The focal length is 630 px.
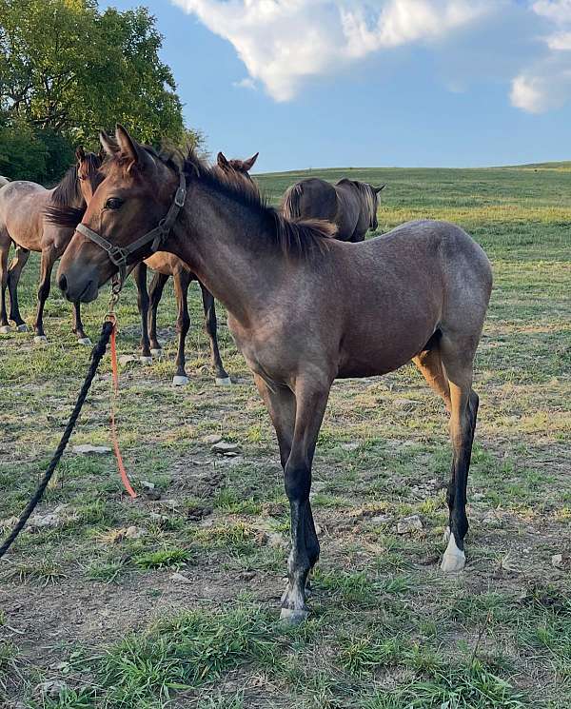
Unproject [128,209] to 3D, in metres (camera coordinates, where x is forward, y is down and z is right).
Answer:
(2.88, -0.66, -0.72)

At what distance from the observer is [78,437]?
5.56 metres

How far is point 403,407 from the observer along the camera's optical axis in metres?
6.27

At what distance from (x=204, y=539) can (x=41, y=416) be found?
290cm

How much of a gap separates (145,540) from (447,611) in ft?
5.91

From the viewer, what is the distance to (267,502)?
4293 mm

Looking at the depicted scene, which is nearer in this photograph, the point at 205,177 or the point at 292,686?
the point at 292,686

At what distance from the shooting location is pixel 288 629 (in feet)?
9.78

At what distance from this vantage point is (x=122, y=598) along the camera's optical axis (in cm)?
329

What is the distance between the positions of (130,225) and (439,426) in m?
3.76

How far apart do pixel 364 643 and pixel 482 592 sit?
86 centimetres

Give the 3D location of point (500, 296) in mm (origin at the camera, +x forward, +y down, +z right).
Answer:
(11883, -1097, 4054)

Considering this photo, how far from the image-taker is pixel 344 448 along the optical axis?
17.1ft

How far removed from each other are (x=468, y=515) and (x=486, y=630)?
4.10 ft

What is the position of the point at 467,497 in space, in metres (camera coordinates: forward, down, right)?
(4.41, 1.00, 1.28)

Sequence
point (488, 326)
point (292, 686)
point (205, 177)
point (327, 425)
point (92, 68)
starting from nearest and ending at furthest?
point (292, 686)
point (205, 177)
point (327, 425)
point (488, 326)
point (92, 68)

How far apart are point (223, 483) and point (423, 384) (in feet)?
10.6

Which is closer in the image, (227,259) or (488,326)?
(227,259)

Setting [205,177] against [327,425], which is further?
[327,425]

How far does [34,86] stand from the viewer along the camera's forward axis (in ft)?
105

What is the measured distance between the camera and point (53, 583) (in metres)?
3.42

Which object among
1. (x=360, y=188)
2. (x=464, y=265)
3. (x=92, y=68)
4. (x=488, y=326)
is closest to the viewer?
(x=464, y=265)

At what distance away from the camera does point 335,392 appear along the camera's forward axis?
6.80m
